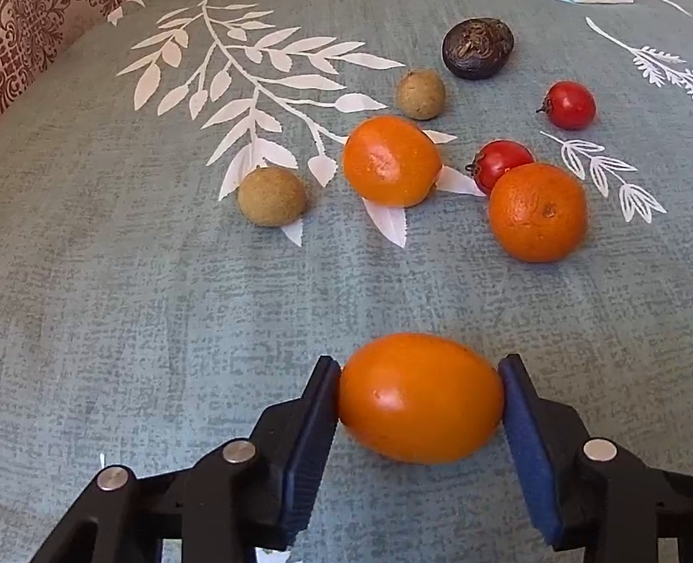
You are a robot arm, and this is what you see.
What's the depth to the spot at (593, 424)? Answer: 12.3 cm
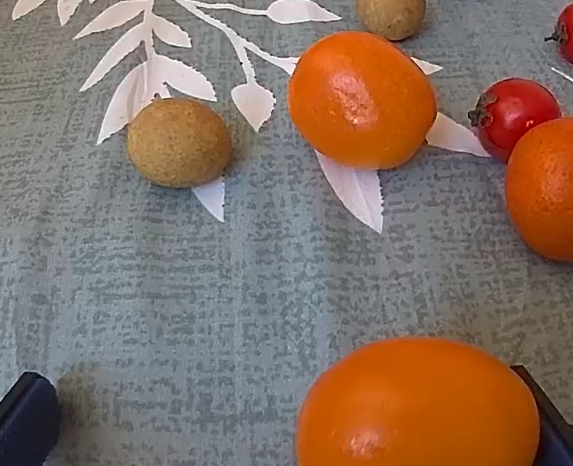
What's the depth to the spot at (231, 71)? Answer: 17.8 cm
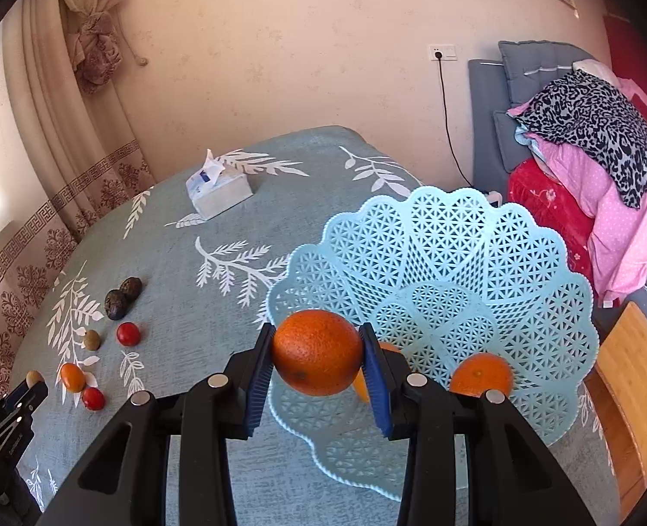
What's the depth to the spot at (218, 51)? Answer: 79.5 cm
